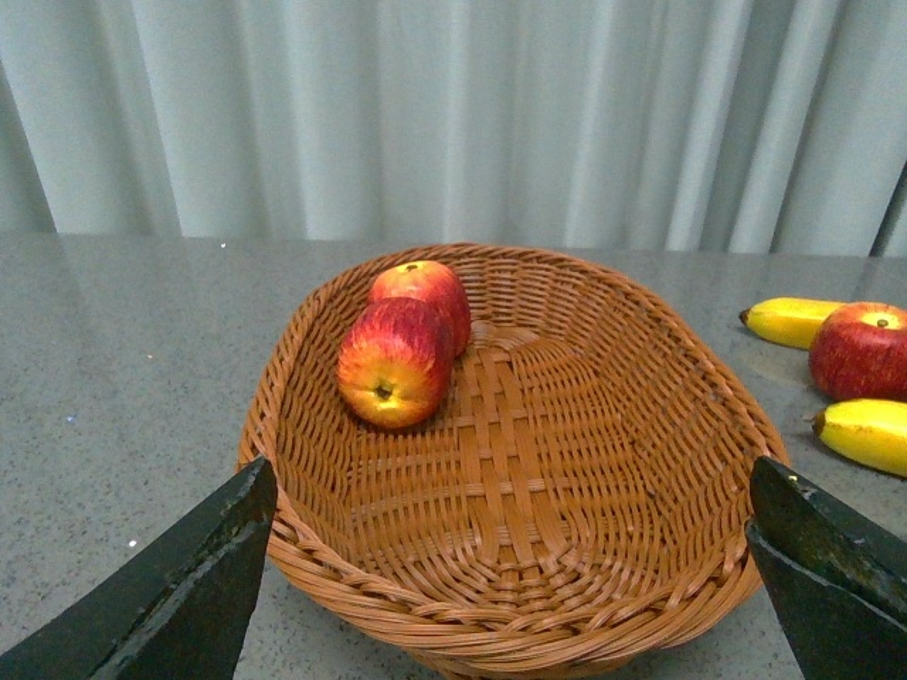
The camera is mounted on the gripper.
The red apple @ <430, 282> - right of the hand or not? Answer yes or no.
no
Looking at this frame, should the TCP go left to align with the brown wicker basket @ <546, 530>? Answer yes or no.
no
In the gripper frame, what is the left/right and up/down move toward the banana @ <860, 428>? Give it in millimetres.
227 mm to the right, 132 mm down
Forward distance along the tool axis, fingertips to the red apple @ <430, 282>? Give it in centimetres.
25.5 cm
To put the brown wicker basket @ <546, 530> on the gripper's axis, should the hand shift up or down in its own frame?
down
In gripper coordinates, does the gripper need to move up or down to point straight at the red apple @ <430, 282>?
down
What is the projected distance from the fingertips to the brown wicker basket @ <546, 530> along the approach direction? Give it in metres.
0.111 m
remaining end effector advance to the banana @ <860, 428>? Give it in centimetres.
17.9 cm
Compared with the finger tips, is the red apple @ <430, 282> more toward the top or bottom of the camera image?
top
